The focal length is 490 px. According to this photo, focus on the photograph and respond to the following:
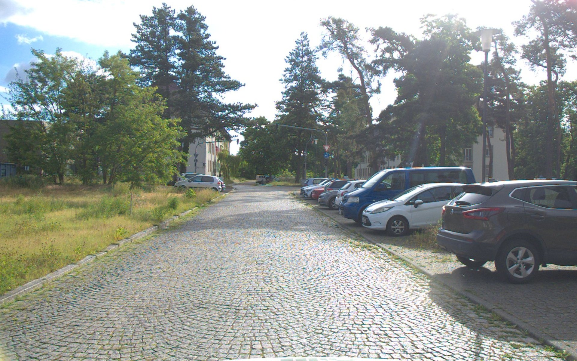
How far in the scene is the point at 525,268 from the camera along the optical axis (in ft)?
25.0

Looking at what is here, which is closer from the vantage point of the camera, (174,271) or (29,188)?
(174,271)

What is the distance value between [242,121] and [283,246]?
159 ft

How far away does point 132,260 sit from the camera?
9.23 metres

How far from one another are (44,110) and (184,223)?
93.3ft

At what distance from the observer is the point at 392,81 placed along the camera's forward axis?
1556 inches

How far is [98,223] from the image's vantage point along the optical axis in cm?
1374

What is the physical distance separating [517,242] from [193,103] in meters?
51.0

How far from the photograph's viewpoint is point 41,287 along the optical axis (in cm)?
682

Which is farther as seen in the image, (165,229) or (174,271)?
(165,229)

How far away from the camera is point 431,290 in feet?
24.0

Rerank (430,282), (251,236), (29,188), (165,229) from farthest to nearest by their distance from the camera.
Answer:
(29,188), (165,229), (251,236), (430,282)

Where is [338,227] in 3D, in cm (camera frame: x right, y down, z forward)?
(154, 163, 1654)

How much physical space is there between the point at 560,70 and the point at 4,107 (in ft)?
205

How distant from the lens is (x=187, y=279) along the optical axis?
7.23m

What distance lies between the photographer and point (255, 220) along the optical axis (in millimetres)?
17386

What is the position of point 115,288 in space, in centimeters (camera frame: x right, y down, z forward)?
(-245, 146, 669)

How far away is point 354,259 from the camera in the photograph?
941 centimetres

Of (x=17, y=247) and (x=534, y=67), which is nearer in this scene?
(x=17, y=247)

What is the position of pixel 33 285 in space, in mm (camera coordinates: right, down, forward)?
(-3583, 1422, 6683)

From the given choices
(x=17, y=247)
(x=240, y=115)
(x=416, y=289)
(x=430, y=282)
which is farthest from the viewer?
(x=240, y=115)

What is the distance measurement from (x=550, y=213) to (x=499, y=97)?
249 ft

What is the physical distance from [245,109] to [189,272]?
53.0m
